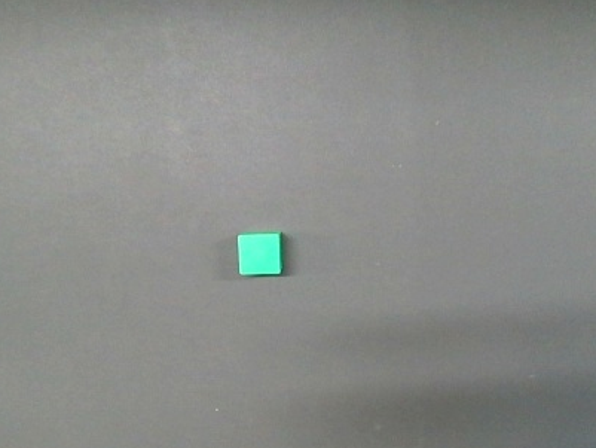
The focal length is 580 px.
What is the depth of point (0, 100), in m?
0.512
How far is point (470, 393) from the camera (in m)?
0.563
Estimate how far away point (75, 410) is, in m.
0.570
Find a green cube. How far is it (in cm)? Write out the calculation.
Pixel: (259, 253)
Opposite edges: (237, 254), (284, 254)
Size in pixels = 284 − 237 = 47 px
Physical size ≈ 4.2 cm
Depth = focal length × physical size / size in pixels = 580 × 4.2 / 47 = 51.8 cm
